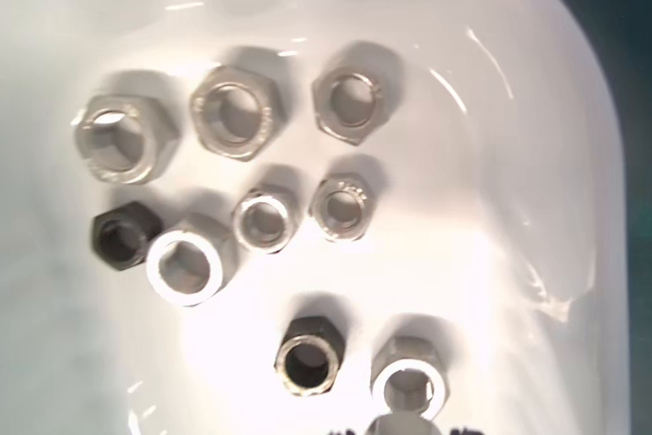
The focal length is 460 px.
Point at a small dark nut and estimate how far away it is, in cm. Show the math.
Position in the image: (125, 227)
Opposite edges: (102, 260), (146, 207)
Size in pixels = sqrt((146 - 102)^2 + (260 - 207)^2) = 69 px
Actual size ≈ 2.0 cm
Distance = focal length * actual size / size in pixels = 460 * 2.0 / 69 = 13.3 cm
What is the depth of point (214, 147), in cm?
13.6
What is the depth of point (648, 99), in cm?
14.6
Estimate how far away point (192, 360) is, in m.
0.16
